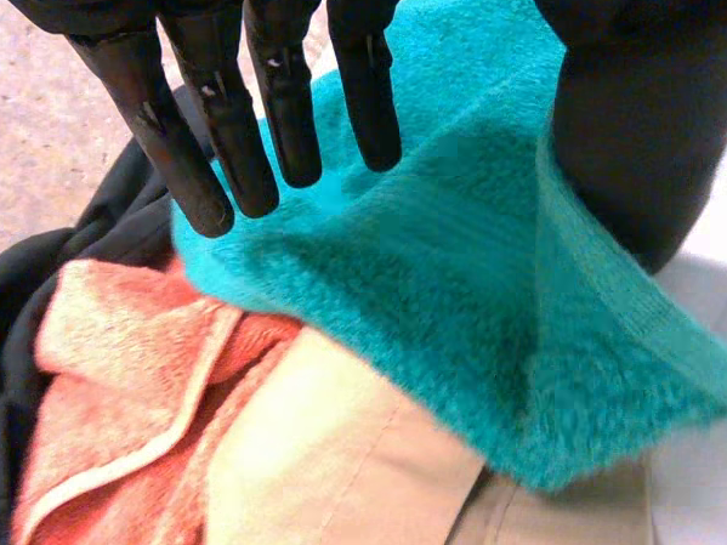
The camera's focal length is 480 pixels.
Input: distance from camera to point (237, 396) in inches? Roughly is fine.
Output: 8
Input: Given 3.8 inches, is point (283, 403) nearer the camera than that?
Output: No.
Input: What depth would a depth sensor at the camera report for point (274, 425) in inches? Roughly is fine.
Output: 6
